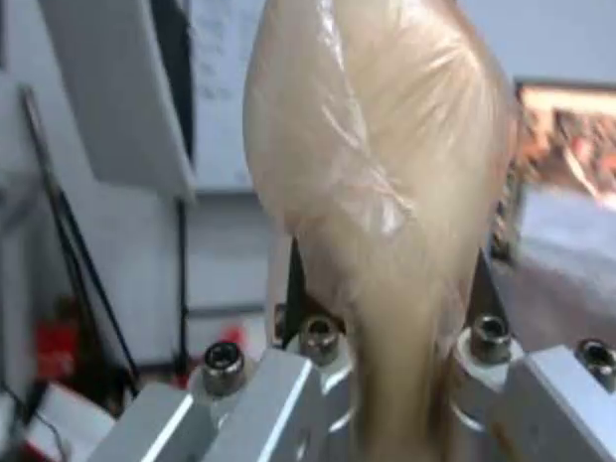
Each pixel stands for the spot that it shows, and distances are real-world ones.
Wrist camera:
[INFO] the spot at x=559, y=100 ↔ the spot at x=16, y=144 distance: 2.33m.
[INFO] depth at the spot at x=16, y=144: 2.34m.
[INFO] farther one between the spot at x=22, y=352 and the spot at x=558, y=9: The spot at x=558, y=9.
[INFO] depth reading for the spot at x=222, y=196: 2.86m.
